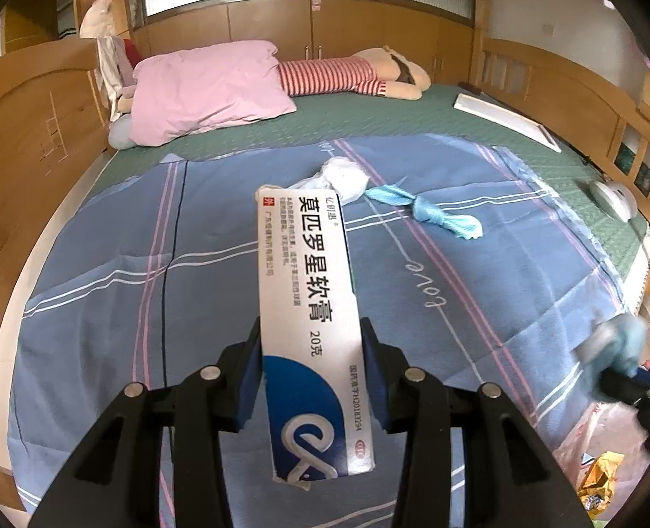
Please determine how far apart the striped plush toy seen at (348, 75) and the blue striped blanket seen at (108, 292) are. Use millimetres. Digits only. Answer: 996
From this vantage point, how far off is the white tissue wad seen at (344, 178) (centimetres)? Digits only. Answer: 33.2
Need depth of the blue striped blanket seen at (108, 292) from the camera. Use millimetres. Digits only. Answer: 250
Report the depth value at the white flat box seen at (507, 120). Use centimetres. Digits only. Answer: 80.6
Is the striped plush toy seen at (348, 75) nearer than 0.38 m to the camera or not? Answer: No
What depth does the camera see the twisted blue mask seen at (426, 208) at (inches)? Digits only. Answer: 13.0
